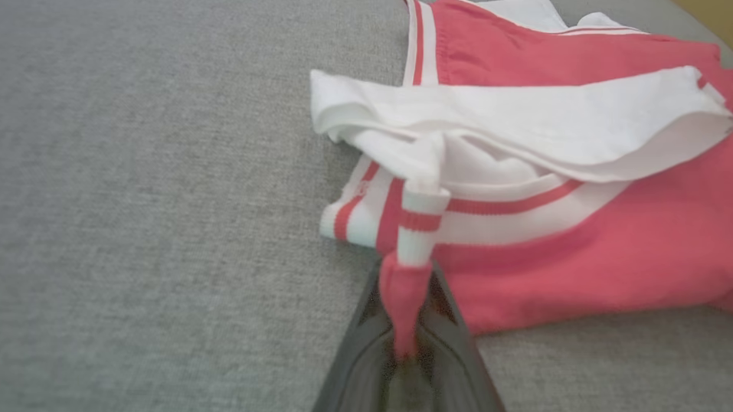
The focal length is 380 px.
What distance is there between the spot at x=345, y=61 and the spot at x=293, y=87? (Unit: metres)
~0.034 m
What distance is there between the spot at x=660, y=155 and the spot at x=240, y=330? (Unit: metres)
~0.131 m
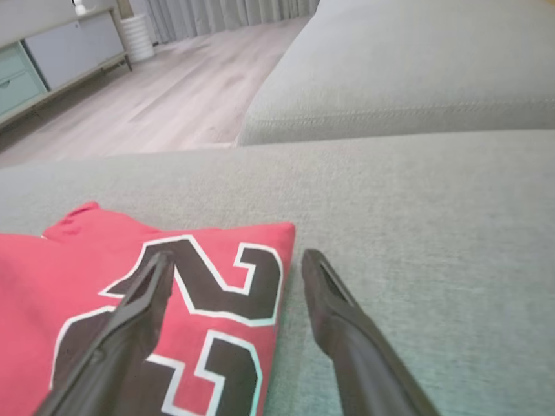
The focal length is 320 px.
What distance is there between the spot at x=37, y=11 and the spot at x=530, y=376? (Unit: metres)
~3.074 m
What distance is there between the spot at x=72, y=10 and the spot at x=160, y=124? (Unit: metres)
~1.801 m
